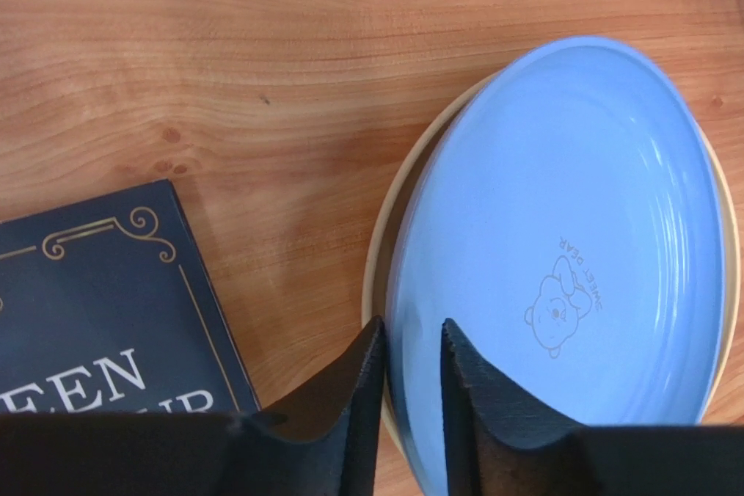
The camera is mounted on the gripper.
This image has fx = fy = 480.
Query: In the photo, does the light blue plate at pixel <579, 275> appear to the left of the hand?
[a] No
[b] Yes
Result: a
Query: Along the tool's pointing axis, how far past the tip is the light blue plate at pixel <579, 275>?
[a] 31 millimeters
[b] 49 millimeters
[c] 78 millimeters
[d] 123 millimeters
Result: b
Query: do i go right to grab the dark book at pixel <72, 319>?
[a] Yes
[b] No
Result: b
